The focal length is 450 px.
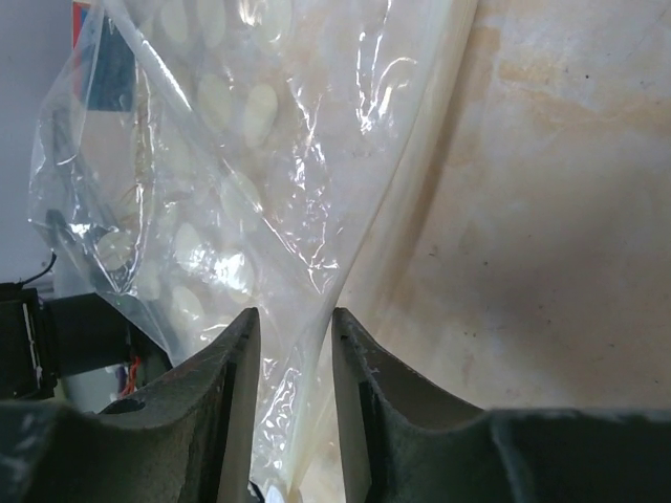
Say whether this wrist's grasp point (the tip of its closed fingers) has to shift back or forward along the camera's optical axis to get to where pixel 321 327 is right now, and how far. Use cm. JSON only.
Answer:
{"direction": "forward", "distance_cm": 3.7}

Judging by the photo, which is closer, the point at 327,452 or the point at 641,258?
the point at 641,258

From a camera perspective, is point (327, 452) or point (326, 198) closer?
point (326, 198)

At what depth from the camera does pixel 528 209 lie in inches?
4.70

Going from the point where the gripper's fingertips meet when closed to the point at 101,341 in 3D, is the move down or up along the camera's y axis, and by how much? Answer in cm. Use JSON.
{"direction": "down", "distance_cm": 4.7}

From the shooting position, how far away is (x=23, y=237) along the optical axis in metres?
0.59

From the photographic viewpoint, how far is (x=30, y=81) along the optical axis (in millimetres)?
485

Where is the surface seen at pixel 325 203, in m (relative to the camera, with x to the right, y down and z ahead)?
(-0.004, -0.018, 0.175)

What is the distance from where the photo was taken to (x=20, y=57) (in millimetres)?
465

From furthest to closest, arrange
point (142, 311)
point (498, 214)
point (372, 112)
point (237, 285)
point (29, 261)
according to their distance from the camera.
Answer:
point (29, 261)
point (142, 311)
point (237, 285)
point (372, 112)
point (498, 214)

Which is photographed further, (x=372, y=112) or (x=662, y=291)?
(x=372, y=112)

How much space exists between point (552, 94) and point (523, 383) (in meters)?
0.07

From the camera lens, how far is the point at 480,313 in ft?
0.44

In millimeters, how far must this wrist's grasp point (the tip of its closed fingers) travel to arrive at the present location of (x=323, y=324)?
36

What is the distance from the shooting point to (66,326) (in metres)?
0.32

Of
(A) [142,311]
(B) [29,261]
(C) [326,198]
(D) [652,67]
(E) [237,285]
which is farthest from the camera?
(B) [29,261]

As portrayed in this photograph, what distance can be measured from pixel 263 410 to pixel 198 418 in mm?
166

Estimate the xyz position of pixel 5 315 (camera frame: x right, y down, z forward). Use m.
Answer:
(-0.218, 0.043, 0.284)

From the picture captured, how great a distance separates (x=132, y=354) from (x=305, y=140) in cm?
26.7

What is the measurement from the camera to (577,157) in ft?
0.36

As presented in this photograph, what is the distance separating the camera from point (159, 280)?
296mm

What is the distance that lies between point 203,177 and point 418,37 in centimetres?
14.6

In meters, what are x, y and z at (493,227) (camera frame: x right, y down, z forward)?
(0.043, -0.006, 0.127)

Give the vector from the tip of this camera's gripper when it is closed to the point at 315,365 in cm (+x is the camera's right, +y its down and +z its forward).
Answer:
(0.4, 2.7, 4.4)

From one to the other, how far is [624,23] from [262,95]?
13.5 centimetres

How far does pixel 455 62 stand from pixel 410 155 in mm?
29

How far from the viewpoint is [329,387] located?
0.640 ft
